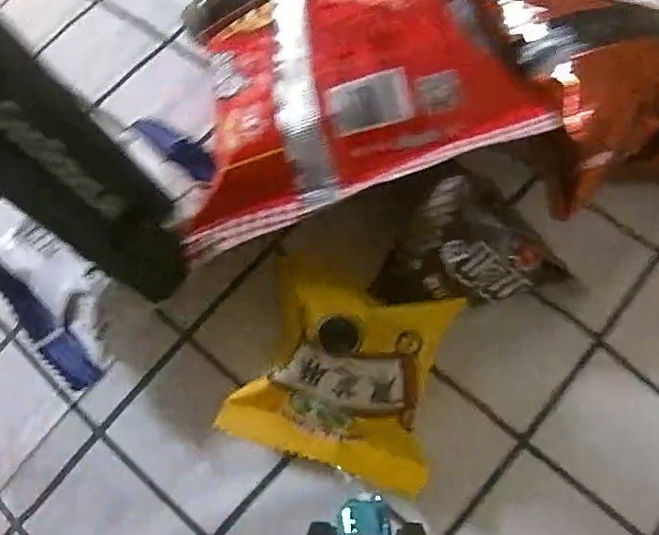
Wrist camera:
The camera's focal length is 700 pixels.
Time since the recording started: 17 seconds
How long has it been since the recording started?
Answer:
It has been 17 seconds since the recording started.
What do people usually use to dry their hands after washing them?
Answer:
A towel
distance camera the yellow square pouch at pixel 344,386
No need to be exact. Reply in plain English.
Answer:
0.17 m or so.
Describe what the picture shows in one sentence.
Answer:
Several snack packets, including a yellow one, a brown one and a large red one, lie on a white tiled surface with dark grout lines.
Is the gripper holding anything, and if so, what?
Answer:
It can't be told for sure from this view
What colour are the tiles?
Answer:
The tiles are white.
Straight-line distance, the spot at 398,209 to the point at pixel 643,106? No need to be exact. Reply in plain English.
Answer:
Roughly 0.08 m.
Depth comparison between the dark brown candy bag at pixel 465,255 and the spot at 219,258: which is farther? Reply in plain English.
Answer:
The spot at 219,258, it's more distant.
